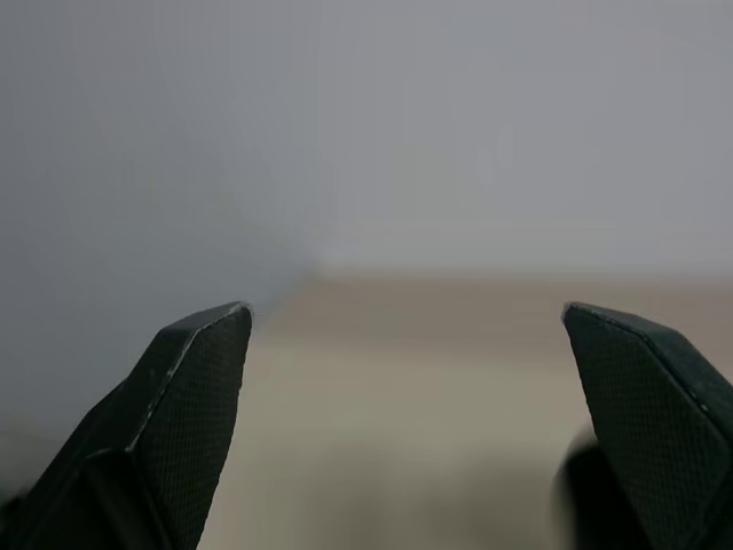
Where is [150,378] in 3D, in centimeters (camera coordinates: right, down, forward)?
(-3.2, 1.5, 6.5)

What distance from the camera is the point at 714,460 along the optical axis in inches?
2.32

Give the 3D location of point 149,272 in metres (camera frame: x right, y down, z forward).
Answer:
(-0.396, -0.009, 0.811)

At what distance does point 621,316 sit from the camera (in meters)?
0.085

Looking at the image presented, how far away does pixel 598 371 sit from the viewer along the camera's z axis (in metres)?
0.088

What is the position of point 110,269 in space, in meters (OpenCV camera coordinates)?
(-0.479, -0.013, 0.831)

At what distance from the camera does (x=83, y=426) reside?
6.0 centimetres

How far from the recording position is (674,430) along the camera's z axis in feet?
0.212

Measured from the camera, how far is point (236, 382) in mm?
91

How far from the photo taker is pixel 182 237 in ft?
2.533

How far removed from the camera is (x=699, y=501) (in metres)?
0.060

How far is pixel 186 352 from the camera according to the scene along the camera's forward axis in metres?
0.069

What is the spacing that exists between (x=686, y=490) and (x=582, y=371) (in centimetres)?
3.5
